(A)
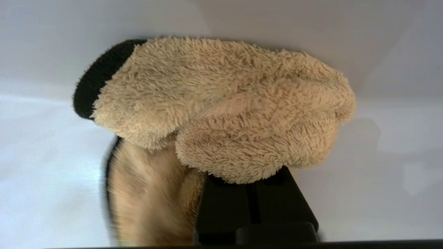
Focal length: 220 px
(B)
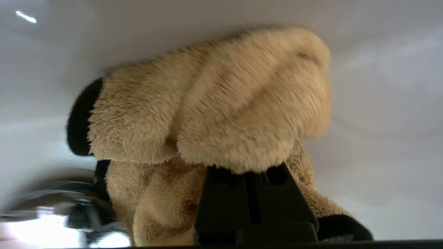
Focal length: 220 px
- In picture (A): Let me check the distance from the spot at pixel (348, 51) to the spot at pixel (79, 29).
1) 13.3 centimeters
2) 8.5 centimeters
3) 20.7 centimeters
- 1
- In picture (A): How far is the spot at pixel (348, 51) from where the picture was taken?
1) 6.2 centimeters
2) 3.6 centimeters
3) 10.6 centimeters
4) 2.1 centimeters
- 3
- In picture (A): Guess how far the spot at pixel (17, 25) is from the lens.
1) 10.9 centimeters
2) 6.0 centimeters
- 1
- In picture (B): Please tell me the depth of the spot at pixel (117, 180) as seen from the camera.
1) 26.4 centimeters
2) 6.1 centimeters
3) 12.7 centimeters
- 3
